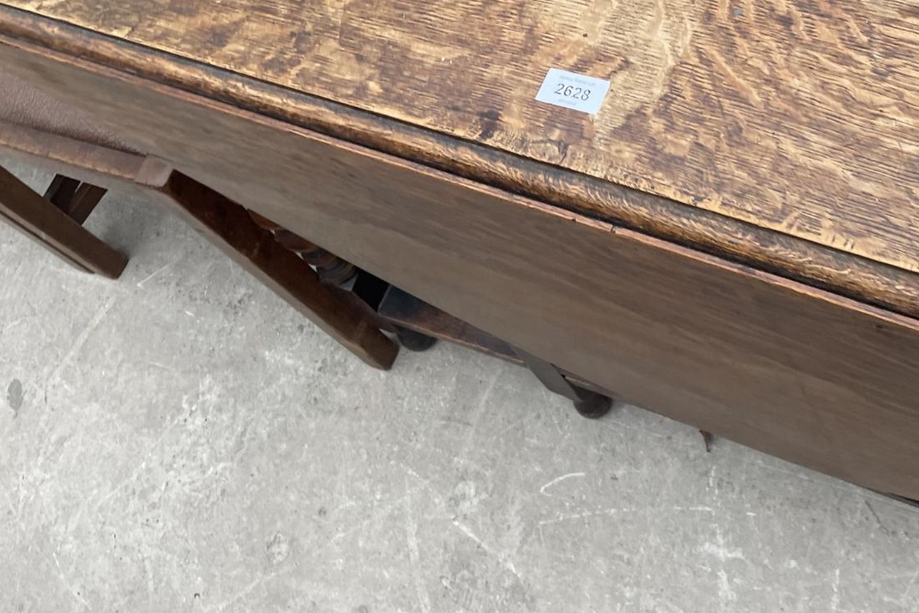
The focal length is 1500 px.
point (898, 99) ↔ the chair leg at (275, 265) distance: 91 cm
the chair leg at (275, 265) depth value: 177 cm
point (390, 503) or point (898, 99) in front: point (898, 99)
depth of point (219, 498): 194 cm
